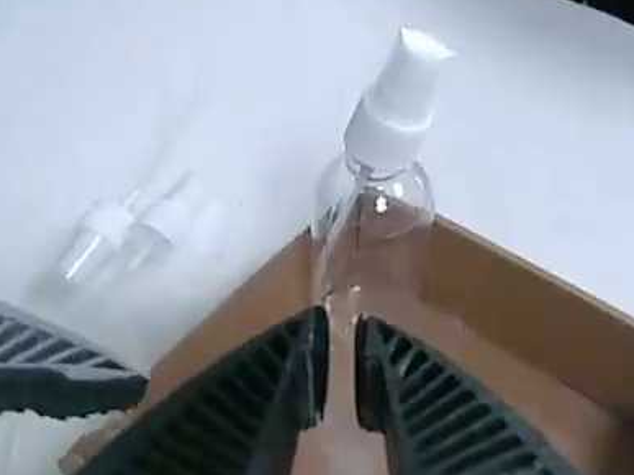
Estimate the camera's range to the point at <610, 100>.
405 mm.

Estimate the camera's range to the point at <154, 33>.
444 mm.

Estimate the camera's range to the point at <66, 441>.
288 mm.

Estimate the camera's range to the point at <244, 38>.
443 mm.

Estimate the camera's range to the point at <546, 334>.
284 mm.

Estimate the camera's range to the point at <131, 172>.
368 mm.

